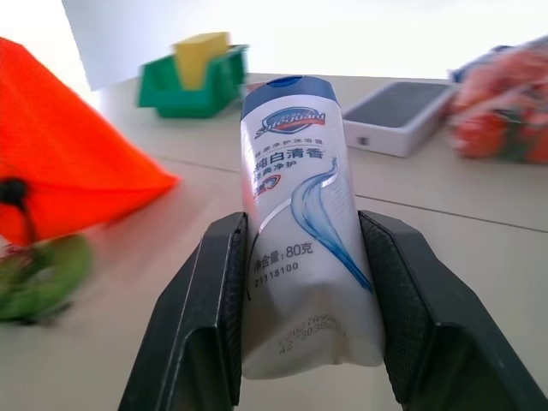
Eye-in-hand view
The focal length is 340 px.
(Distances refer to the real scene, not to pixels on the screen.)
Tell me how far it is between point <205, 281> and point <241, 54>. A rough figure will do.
58 cm
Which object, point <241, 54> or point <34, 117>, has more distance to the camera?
point <241, 54>
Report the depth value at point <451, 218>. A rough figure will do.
25 cm
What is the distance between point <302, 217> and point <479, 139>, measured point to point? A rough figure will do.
30 cm
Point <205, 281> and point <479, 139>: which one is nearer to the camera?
point <205, 281>
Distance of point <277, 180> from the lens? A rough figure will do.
9 cm
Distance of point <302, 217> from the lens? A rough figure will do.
8 cm
